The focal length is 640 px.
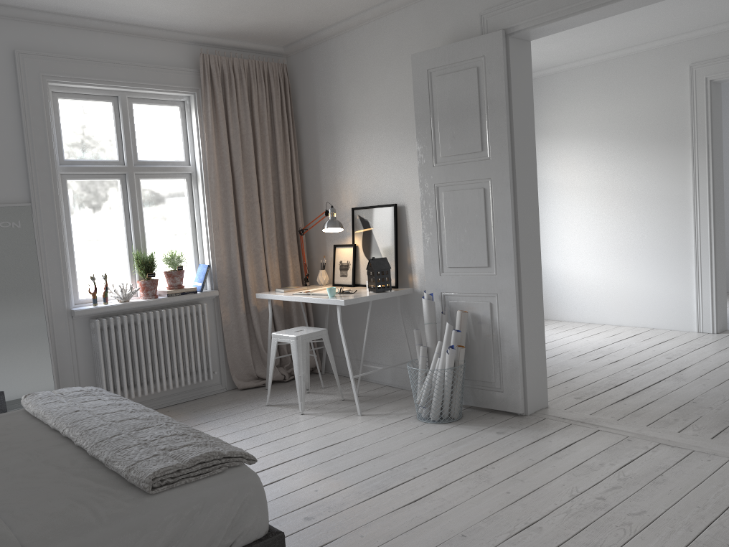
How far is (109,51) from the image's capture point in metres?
4.49

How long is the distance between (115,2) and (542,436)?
3.76m

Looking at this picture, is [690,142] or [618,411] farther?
[690,142]

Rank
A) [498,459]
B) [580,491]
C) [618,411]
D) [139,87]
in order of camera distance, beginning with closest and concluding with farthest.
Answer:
[580,491], [498,459], [618,411], [139,87]

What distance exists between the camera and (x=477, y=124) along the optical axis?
3932 millimetres

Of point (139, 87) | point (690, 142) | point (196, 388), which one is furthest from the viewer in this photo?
point (690, 142)

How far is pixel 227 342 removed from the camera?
16.6 feet

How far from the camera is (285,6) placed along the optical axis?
172 inches

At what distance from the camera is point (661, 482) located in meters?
2.91

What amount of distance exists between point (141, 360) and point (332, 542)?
8.19 feet

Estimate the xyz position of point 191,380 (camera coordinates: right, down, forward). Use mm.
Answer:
(-1312, 815, 4837)

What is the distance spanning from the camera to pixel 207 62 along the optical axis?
490 centimetres

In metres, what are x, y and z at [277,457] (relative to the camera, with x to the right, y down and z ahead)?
(-0.49, 1.03, 3.56)

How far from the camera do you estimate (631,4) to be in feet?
11.0

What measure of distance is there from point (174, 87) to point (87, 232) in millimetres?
1266

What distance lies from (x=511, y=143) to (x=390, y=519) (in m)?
2.30

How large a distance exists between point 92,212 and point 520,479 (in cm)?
340

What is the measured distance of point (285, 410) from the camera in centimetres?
447

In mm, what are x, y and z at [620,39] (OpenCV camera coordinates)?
(2383, -2176, 5924)

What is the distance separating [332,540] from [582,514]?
105cm

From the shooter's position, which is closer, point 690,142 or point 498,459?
point 498,459

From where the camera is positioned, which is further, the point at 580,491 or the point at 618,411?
the point at 618,411

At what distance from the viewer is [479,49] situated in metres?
3.87
